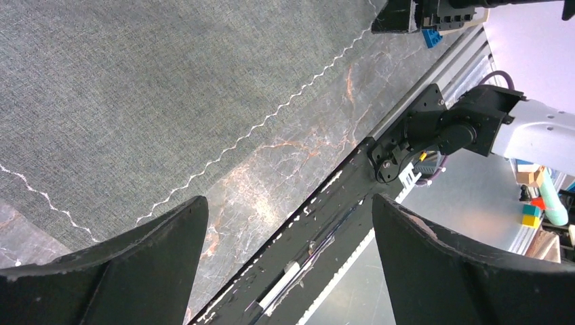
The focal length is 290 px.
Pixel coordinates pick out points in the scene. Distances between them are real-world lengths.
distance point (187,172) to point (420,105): 15.2 in
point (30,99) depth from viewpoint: 9.4 in
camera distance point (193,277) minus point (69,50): -4.9 in
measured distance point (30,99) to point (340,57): 13.3 in
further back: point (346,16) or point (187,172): point (346,16)
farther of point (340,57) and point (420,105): point (420,105)
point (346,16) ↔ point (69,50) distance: 12.9 in
